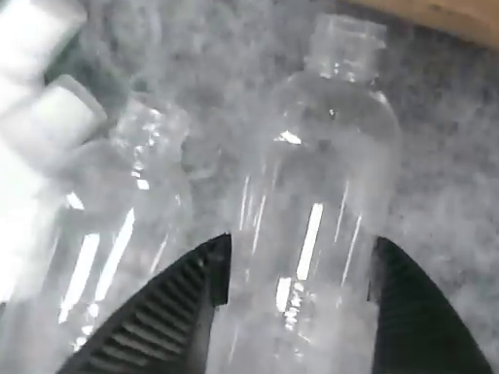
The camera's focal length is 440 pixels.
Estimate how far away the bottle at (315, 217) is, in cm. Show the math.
Actual size ≈ 4.8 cm
Opposite edges: (242, 208), (382, 226)
Size in the image = √((382 - 242)² + (226 - 208)²) = 141 px
Depth = focal length · actual size / size in the image = 440 · 4.8 / 141 = 15.0 cm
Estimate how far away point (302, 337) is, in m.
0.16
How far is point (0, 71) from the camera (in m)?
0.13
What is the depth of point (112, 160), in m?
0.15
